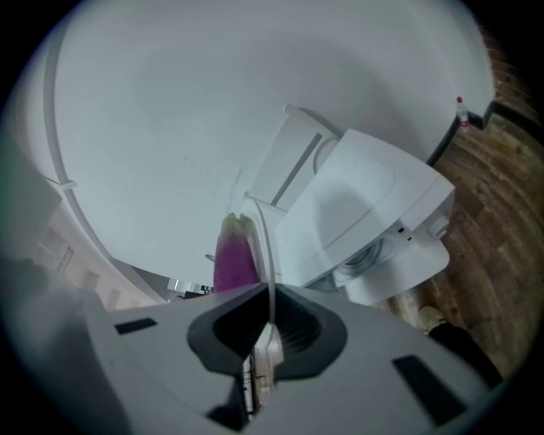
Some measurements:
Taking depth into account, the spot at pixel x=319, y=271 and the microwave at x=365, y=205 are 171 mm apart.
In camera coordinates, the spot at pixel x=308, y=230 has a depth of 342 mm.
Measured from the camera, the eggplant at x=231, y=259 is 126 mm away.
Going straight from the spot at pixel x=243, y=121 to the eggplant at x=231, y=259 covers 387 mm.
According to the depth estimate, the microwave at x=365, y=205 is 203 mm from the camera.
